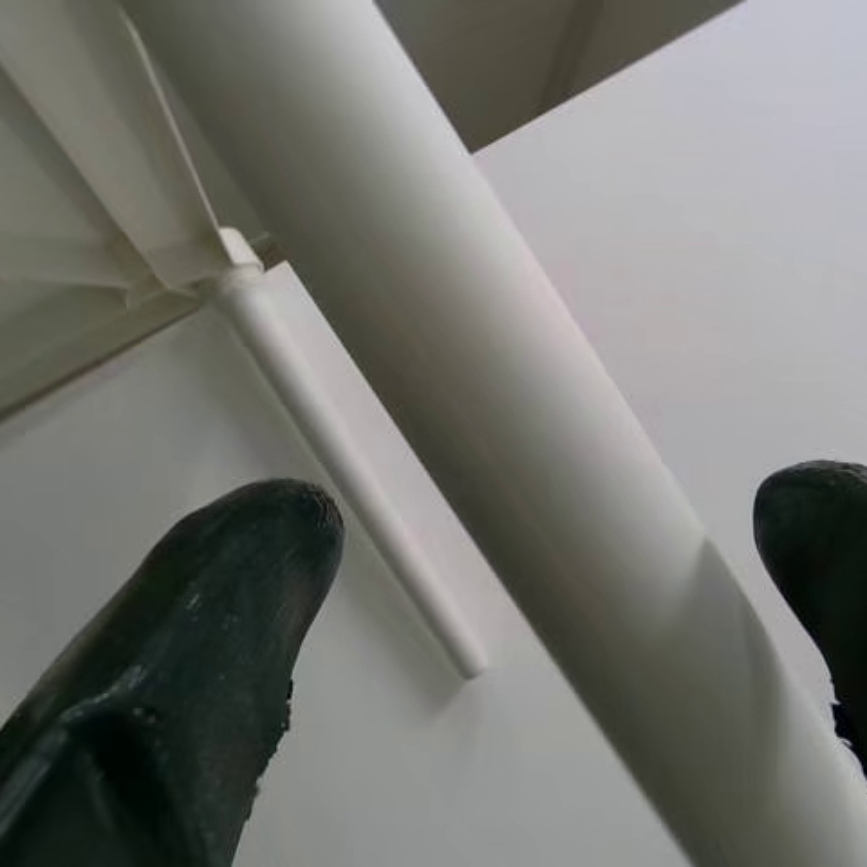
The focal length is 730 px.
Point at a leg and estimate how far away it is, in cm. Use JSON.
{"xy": [490, 414], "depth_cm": 8.2}
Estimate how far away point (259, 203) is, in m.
0.087
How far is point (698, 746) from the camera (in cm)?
8.3
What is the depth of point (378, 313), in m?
0.083
